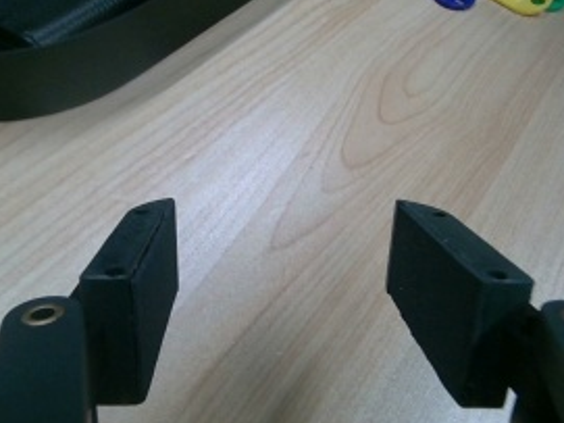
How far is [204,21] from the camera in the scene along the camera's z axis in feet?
0.667

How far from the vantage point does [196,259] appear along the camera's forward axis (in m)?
0.144

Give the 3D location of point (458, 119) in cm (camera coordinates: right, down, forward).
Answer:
(7.3, -3.8, 19.4)

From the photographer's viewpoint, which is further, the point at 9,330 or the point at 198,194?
the point at 198,194

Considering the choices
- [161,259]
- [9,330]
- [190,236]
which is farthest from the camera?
[190,236]

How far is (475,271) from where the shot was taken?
0.074m

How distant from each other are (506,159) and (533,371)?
0.134m

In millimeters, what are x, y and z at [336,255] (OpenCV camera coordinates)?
(18, 14, 151)

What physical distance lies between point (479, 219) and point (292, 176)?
68 millimetres

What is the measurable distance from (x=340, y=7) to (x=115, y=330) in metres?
0.213

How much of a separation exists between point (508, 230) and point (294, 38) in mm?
125

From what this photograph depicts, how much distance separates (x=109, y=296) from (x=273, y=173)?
0.106 meters

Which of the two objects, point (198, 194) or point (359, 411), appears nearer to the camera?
point (359, 411)

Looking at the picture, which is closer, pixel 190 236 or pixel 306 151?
pixel 190 236

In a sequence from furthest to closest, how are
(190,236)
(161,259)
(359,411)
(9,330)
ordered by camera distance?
(190,236) > (359,411) > (161,259) > (9,330)

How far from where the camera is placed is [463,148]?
7.27 inches

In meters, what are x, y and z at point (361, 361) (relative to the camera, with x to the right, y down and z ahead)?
(0.023, 0.043, 0.133)

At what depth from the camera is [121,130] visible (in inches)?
6.68

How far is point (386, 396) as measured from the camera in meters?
0.128

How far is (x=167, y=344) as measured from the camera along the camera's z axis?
128 mm

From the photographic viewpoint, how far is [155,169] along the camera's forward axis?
0.529 ft

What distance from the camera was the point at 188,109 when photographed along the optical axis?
180 millimetres

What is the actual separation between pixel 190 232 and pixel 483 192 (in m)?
0.109
